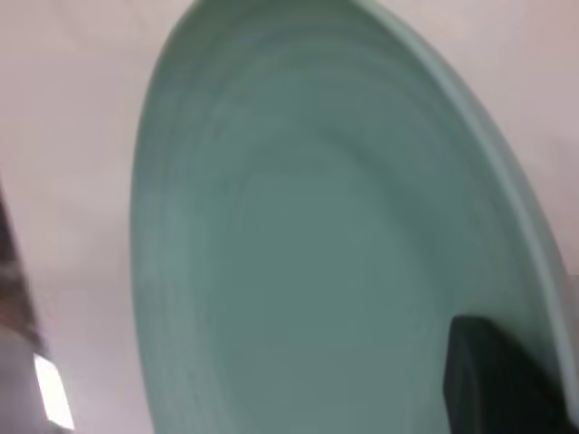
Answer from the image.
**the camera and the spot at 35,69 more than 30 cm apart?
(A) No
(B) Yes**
(B) Yes

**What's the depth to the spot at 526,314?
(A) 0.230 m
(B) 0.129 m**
(B) 0.129 m

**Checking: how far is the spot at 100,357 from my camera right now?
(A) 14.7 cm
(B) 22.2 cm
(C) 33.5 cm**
(C) 33.5 cm

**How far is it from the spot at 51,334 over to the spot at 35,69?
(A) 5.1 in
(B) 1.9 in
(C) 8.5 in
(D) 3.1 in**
(C) 8.5 in

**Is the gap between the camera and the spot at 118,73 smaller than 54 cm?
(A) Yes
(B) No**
(A) Yes

